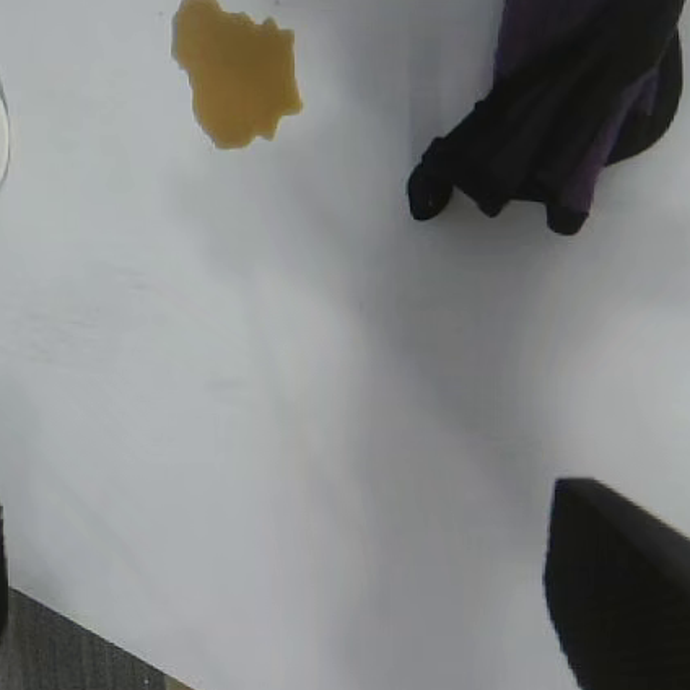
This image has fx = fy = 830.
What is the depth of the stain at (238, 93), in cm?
32.7
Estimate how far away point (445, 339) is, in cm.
30.5
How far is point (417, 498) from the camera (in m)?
0.322
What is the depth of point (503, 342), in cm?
29.2
